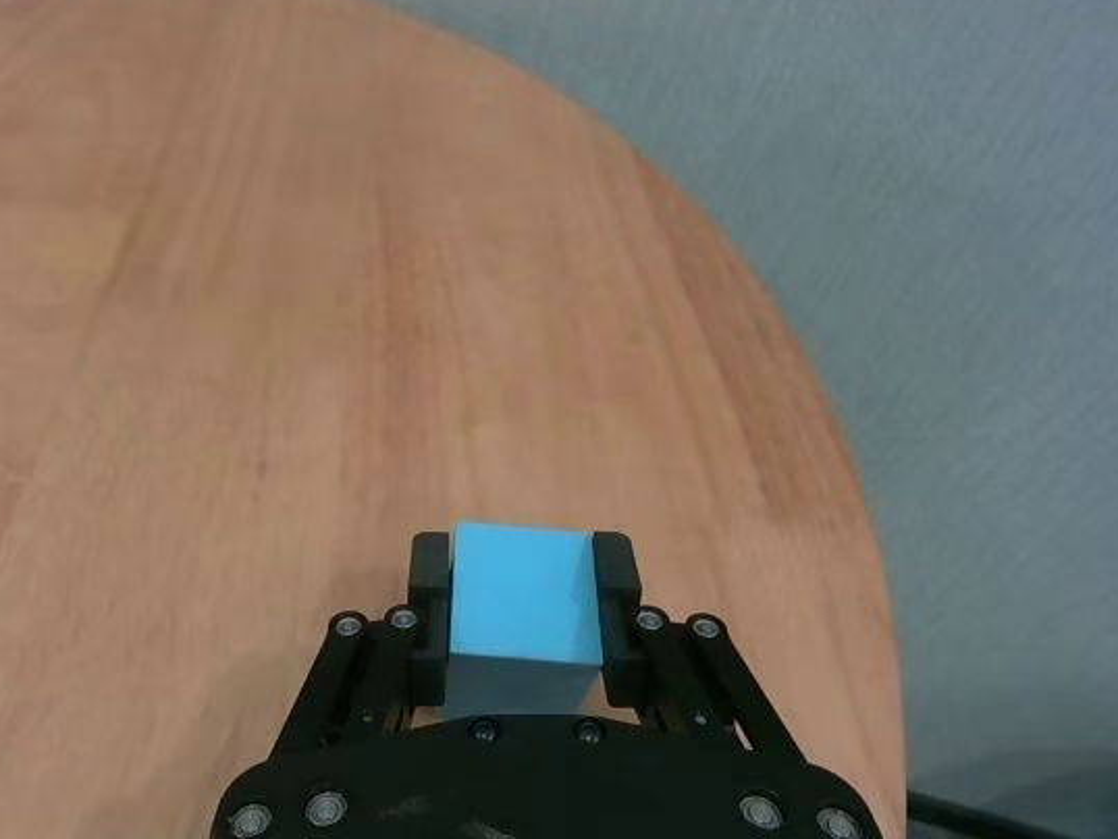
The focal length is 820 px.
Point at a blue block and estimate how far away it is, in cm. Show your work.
Position in the image: (528, 657)
Edge pixels: (451, 619), (597, 619)
Apparent size = 597 - 451 = 146 px
Physical size ~ 2.7 cm
Depth = focal length * physical size / apparent size = 820 * 2.7 / 146 = 15.2 cm
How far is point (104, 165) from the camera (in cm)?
29.4
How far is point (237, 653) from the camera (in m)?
0.177
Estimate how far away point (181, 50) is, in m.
0.366
